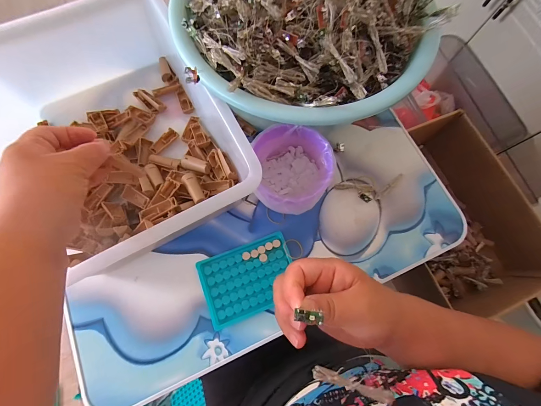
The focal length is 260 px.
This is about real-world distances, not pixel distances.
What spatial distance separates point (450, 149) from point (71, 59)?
0.845 metres

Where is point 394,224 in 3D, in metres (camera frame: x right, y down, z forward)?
(0.194, 0.033, 0.402)

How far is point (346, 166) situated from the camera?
0.432 metres

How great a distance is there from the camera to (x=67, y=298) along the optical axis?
0.355 metres

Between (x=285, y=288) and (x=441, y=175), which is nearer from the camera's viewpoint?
(x=285, y=288)

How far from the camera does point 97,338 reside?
344 millimetres

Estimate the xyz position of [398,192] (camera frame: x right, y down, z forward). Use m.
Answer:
(0.208, -0.017, 0.419)

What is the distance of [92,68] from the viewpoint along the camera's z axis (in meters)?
0.462

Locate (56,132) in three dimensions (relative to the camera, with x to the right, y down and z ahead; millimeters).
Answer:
(-209, -69, 251)

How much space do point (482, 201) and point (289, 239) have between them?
0.563 meters

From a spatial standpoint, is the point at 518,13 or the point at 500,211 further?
the point at 518,13

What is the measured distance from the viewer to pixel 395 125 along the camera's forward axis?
0.468 metres

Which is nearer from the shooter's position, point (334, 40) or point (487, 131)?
point (334, 40)

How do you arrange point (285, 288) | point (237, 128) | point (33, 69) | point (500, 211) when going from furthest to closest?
point (500, 211) > point (33, 69) > point (237, 128) > point (285, 288)

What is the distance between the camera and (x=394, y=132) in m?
0.461

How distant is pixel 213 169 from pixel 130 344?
0.858 feet

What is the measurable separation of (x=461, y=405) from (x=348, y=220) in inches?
9.65

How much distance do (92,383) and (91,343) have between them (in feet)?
0.154

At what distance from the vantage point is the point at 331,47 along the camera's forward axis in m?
0.307

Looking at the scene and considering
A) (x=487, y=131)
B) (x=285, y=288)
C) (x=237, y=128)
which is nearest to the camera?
(x=285, y=288)

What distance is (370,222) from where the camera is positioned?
401 mm

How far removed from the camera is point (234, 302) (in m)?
0.355

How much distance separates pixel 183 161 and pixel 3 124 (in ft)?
0.897
